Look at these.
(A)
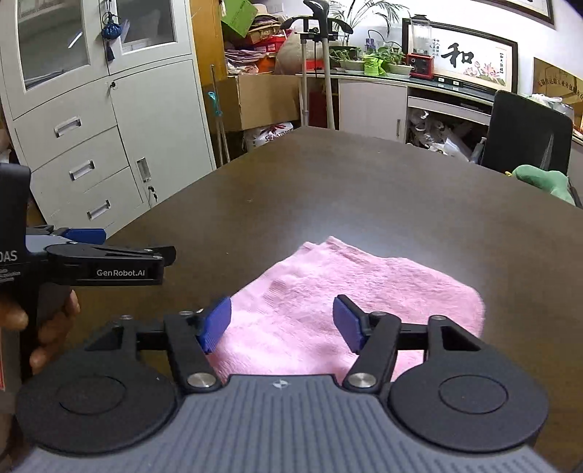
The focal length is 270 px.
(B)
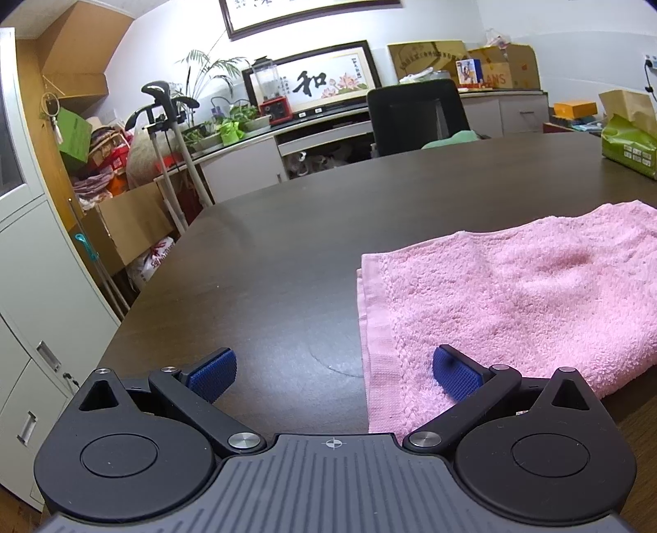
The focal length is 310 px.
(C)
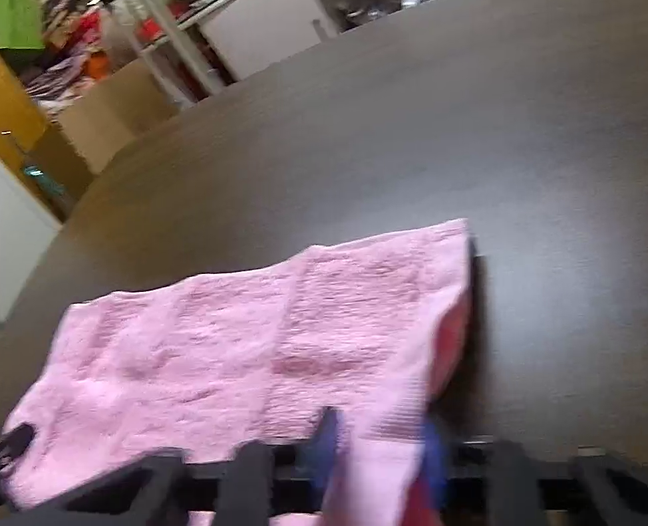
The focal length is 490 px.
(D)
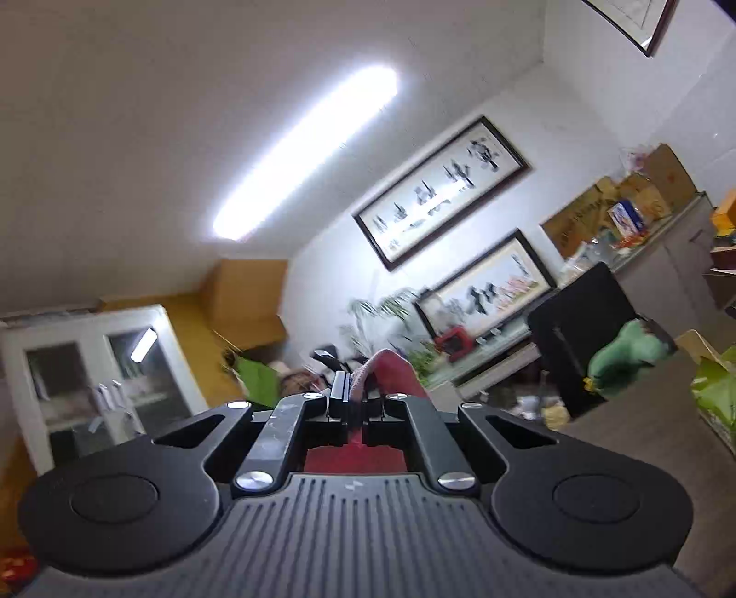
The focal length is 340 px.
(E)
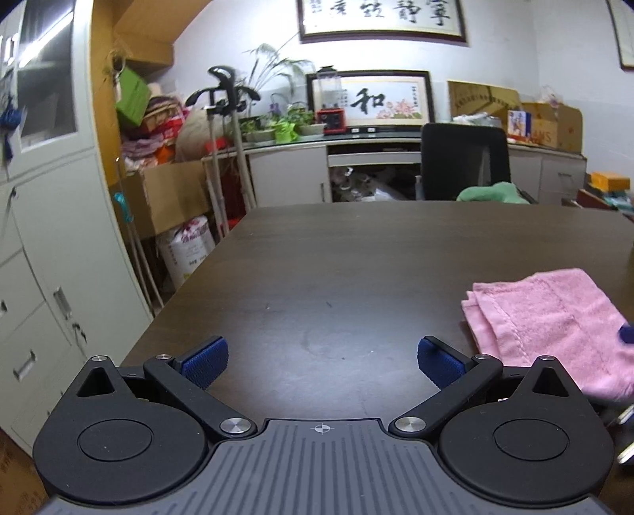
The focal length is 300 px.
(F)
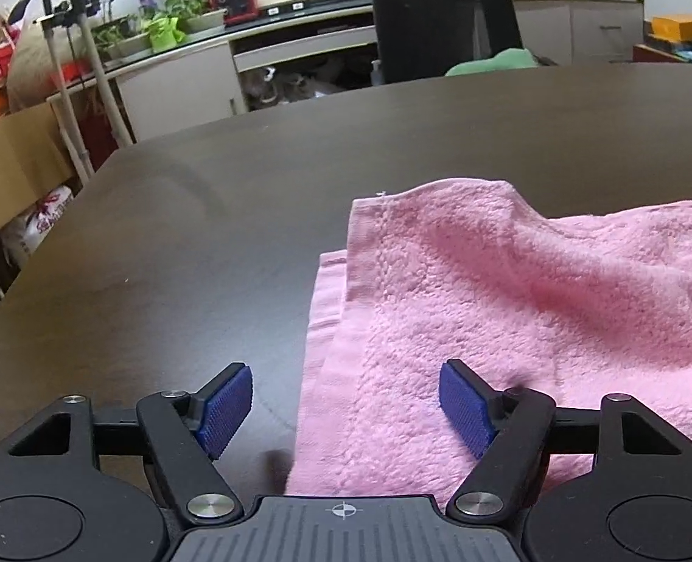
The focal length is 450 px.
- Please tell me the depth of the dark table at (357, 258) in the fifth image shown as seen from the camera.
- It's roughly 37.2 cm from the lens.
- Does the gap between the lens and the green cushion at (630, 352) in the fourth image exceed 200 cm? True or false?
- false
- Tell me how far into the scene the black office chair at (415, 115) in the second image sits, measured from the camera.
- Approximately 121.4 cm.
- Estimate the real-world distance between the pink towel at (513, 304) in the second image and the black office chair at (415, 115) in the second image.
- approx 131.8 cm
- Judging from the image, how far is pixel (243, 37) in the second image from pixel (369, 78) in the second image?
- It's about 90.5 cm.
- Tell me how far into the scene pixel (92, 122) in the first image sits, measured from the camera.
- I'd say 73.4 cm.
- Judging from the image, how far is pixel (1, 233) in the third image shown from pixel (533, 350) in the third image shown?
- Best guess: 142.1 cm.
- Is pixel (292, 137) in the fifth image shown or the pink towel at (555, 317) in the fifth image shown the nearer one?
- It looks like the pink towel at (555, 317) in the fifth image shown is nearer.
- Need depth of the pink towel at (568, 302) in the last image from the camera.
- The depth is 16.6 cm.
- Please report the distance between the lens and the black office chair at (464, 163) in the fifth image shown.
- Its depth is about 120.8 cm.
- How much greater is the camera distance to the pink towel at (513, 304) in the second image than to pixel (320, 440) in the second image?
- Roughly 9.8 cm.
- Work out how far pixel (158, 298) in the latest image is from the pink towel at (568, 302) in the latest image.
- Estimated: 21.6 cm.
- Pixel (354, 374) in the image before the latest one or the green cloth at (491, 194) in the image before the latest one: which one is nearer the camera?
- Pixel (354, 374) in the image before the latest one is nearer.
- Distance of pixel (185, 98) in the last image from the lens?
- Close to 137.6 cm.
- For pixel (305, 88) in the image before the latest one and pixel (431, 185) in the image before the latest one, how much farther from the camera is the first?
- Pixel (305, 88) in the image before the latest one sits 51.4 cm further back.
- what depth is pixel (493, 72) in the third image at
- It's 30.9 cm away.
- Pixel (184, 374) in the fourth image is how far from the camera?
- About 135.7 cm from the camera.
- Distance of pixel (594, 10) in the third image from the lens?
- Approximately 31.1 cm.
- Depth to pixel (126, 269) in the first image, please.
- Somewhere near 16.1 cm.
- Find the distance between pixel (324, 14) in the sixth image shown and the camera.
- About 131.9 cm.
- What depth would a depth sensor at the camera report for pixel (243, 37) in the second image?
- Depth: 150.4 cm.
